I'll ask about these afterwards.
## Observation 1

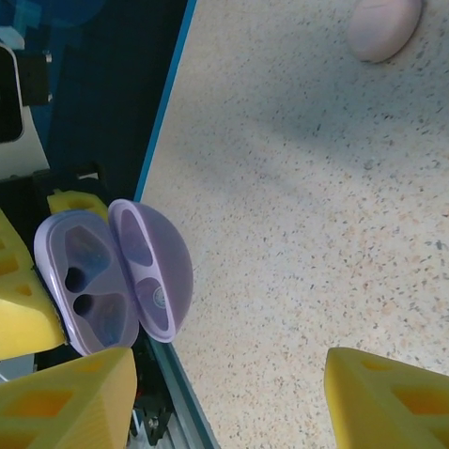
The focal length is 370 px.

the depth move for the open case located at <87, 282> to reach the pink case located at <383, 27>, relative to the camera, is farther
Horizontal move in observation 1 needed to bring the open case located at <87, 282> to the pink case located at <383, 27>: right.
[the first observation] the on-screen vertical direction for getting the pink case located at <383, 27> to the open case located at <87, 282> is down
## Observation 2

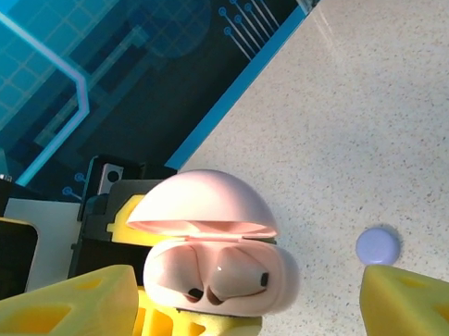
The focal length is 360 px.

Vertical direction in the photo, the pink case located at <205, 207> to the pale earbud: down.
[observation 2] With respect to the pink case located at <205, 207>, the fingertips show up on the right side of the frame.
